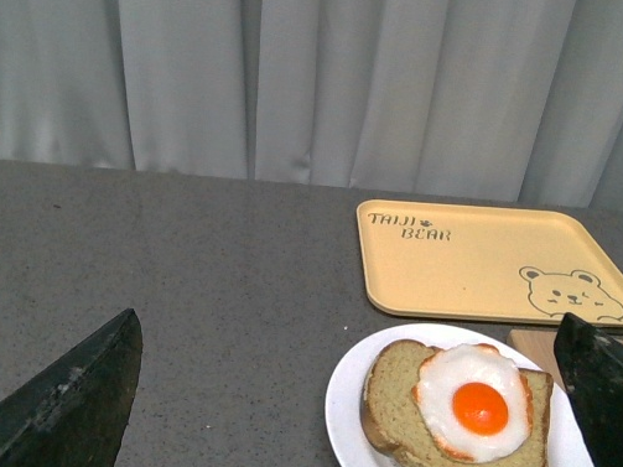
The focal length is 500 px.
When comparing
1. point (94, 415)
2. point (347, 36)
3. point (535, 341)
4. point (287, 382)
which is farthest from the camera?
point (347, 36)

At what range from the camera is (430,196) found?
74.7 cm

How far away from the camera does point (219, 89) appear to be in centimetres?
67.0

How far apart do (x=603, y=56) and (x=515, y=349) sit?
41.7 centimetres

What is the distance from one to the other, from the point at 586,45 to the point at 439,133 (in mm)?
210

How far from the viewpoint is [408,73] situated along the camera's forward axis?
2.103ft

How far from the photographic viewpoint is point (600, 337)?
0.291 feet

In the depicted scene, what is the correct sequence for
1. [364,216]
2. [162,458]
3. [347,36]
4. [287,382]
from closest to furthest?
[162,458], [287,382], [347,36], [364,216]

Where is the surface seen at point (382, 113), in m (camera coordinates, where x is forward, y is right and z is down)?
(0.675, 0.095, -0.163)

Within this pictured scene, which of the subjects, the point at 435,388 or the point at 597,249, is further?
the point at 597,249

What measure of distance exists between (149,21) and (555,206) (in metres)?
0.634

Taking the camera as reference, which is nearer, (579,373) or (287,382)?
(579,373)

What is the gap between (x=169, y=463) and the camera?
0.358m

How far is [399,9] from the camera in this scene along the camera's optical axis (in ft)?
1.954

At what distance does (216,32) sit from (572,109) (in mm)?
490

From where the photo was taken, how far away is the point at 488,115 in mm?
678

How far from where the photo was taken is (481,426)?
34.9 cm

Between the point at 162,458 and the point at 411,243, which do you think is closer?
the point at 162,458

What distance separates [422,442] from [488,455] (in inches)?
1.77

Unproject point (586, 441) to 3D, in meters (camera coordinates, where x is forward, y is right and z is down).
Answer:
(0.090, 0.050, 0.038)

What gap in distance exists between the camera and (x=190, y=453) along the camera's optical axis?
366 mm

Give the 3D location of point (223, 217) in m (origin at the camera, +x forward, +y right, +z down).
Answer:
(0.654, -0.117, -0.021)

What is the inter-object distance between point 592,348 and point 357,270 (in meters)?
0.493
